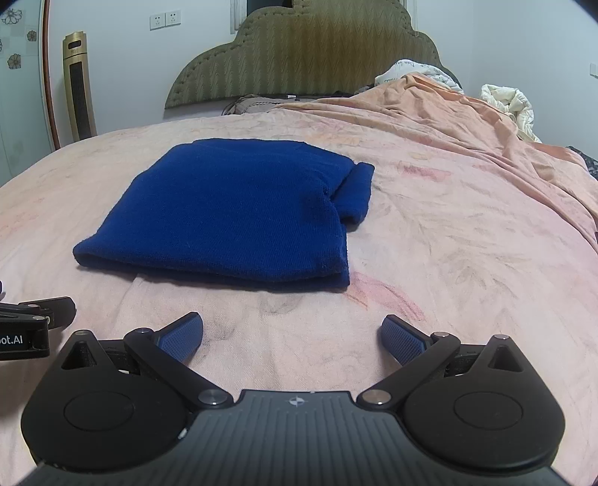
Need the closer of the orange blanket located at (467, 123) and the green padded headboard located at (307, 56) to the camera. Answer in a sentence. Between the orange blanket located at (467, 123) and the green padded headboard located at (307, 56), the one closer to the camera is the orange blanket.
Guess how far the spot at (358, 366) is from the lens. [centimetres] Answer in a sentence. From where the picture was taken, the spot at (358, 366) is about 12.7 centimetres away.
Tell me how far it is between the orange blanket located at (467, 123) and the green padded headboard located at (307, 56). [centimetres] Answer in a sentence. Taking depth into account, the orange blanket located at (467, 123) and the green padded headboard located at (307, 56) are 112.7 centimetres apart.
